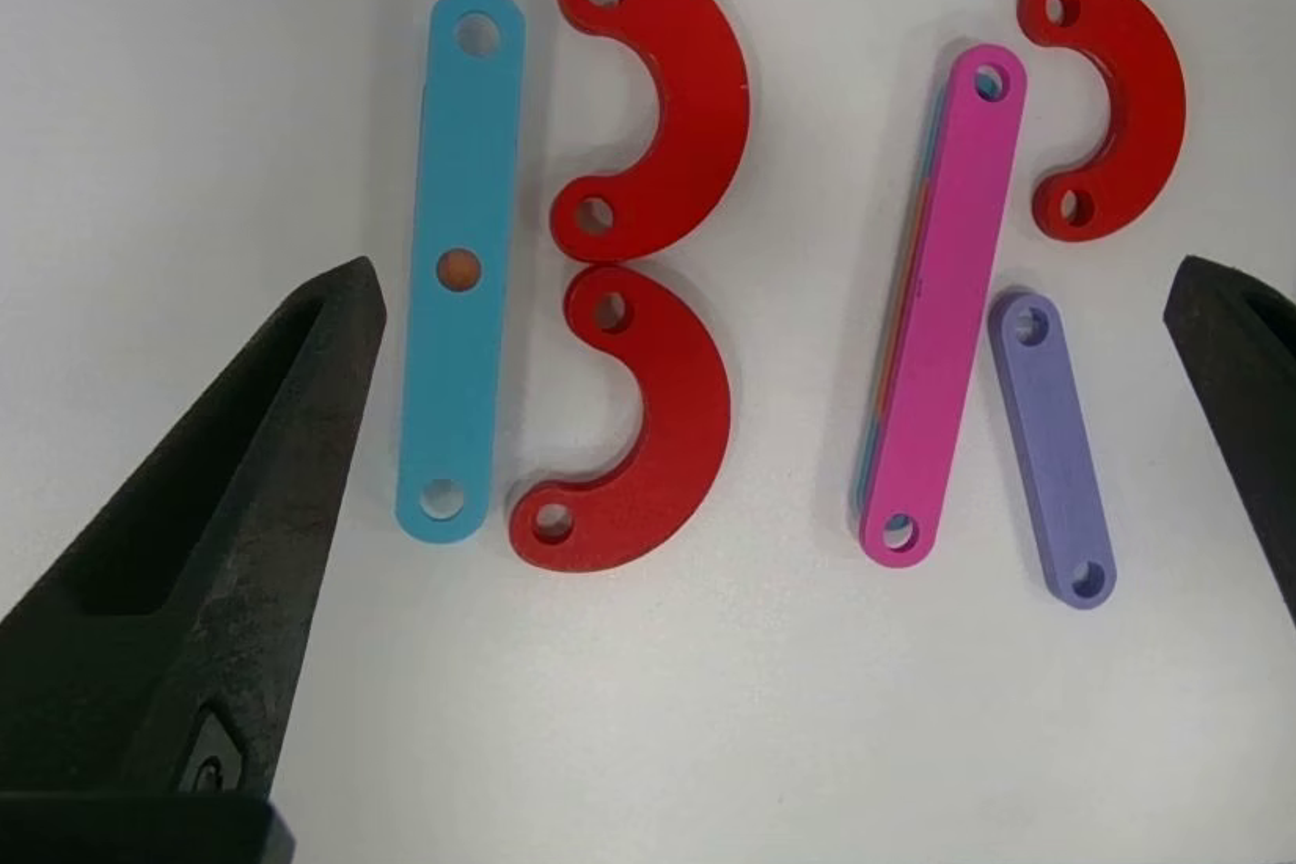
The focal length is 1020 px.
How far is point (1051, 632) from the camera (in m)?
0.277
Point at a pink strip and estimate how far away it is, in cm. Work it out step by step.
Pixel: (941, 311)
Opposite edges: (893, 565), (992, 45)
Apparent size = sqrt((992 - 893)^2 + (565 - 45)^2) = 529 px
Real size ≈ 13.1 cm
Depth = focal length * real size / apparent size = 1020 * 13.1 / 529 = 25.3 cm
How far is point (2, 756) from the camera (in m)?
0.063
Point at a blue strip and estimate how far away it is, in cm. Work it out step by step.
Pixel: (473, 21)
Opposite edges: (412, 261), (506, 268)
Apparent size = sqrt((506 - 412)^2 + (268 - 261)^2) = 94 px
Real size ≈ 2.0 cm
Depth = focal length * real size / apparent size = 1020 * 2.0 / 94 = 21.7 cm
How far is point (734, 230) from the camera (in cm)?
24.6
